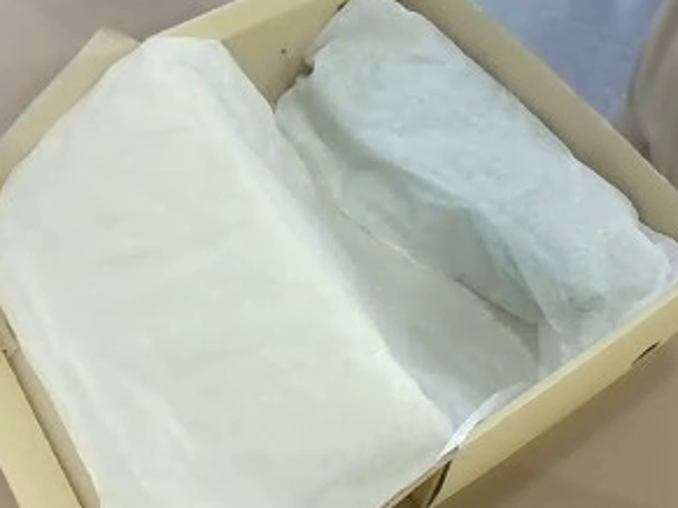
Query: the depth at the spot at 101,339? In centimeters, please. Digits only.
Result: 46.7
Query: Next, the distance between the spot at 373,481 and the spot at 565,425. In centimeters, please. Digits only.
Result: 16.6
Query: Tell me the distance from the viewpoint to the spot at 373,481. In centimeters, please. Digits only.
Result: 38.1
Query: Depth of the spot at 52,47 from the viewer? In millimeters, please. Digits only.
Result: 712
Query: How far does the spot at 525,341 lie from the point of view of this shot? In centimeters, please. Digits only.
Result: 51.6
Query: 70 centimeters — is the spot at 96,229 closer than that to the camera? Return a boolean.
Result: true
